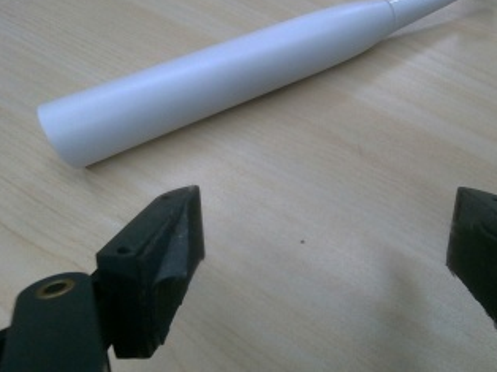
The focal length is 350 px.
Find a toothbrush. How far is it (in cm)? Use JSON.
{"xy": [220, 76], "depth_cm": 13.6}
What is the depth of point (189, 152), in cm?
14.1
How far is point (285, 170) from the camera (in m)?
0.139
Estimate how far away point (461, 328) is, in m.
0.115
